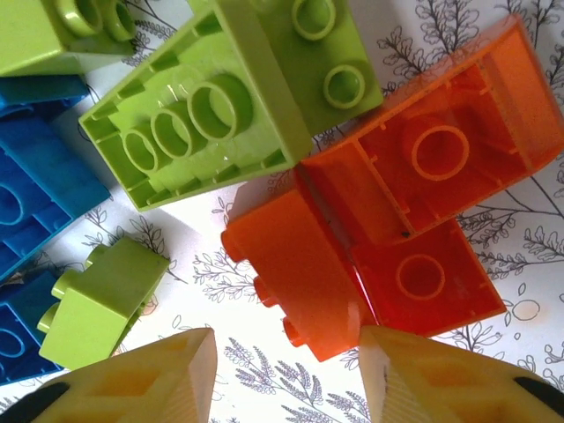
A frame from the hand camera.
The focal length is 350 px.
The end effector reaches the blue brick @ column 49, row 189 with its fingertips after moving 65 millimeters to the left, 38 millimeters up and 17 millimeters forward.
Using the gripper's own axes, the move from the fingertips to the orange lego @ column 472, row 127 is 45 millimeters to the right, 55 millimeters up and 14 millimeters forward.
